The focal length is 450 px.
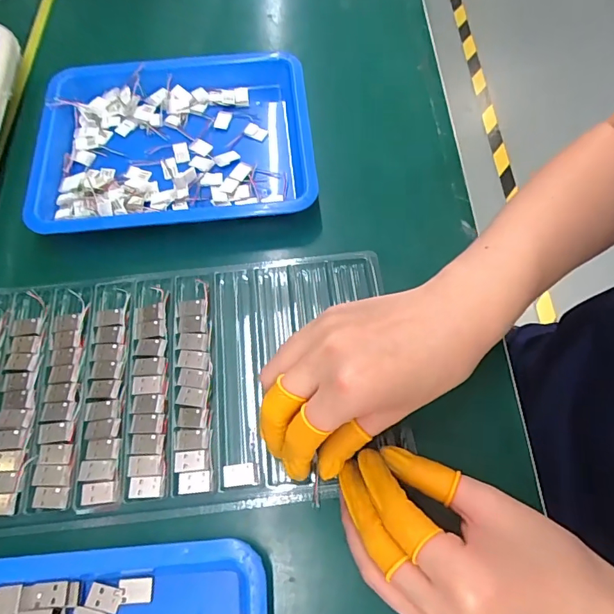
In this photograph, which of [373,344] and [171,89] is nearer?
[373,344]

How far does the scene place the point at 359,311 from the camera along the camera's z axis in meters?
0.240

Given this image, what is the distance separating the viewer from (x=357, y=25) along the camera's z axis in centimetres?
46.7

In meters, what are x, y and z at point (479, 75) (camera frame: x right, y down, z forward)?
(0.571, -0.766, 1.483)

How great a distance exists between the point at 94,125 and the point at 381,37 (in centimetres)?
29.9

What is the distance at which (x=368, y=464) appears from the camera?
244 mm

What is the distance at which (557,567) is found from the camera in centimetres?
20.1

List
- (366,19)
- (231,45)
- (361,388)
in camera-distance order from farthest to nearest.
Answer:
(231,45) > (366,19) > (361,388)

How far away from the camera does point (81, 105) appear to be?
0.386 meters

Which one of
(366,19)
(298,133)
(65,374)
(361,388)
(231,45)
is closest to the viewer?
(361,388)

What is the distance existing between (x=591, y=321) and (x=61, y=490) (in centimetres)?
36.8

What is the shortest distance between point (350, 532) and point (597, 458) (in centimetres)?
16.0

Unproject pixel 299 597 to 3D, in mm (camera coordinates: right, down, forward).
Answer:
(-4, 162, 249)

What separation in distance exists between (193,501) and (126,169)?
261 mm

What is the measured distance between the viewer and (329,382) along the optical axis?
213mm

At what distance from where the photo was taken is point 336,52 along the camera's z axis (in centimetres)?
46.1

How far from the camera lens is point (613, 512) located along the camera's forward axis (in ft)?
0.825

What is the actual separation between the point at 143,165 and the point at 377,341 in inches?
10.31

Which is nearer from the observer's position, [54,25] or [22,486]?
[22,486]

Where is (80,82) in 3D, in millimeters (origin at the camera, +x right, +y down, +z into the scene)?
(-197, -195, 390)

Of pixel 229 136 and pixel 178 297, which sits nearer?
pixel 178 297

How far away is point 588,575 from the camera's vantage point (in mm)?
203

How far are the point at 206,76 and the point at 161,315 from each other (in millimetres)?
228
